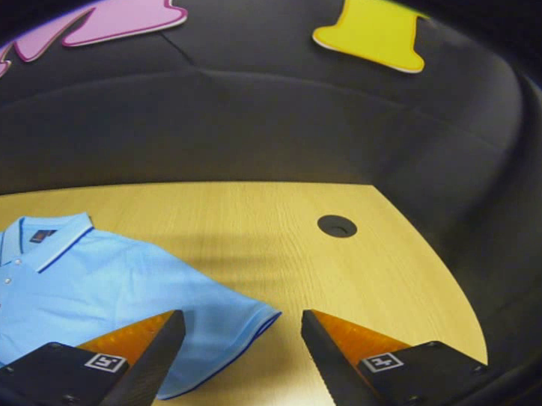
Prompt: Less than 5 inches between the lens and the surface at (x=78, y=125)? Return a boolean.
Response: False

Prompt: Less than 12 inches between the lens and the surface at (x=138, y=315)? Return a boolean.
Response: True

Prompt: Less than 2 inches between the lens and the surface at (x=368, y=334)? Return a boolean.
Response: False

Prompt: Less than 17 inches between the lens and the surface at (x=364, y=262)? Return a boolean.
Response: True

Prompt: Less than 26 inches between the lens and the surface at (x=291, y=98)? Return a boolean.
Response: True

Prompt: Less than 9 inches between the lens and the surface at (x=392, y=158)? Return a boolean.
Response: False

